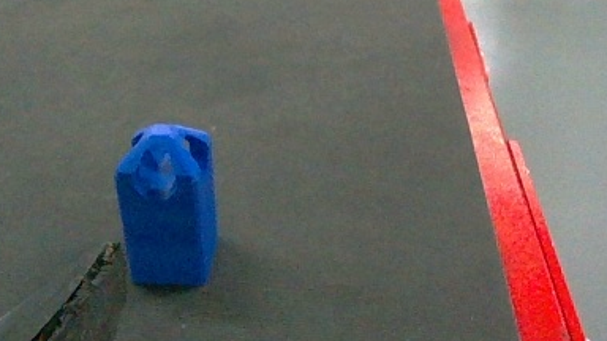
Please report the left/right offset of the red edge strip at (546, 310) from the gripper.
About 12.2 centimeters to the right, I think.
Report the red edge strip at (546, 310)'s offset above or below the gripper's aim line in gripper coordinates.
It's 22.3 centimeters down in the gripper's frame.
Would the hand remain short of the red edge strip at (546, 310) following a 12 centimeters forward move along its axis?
Yes.
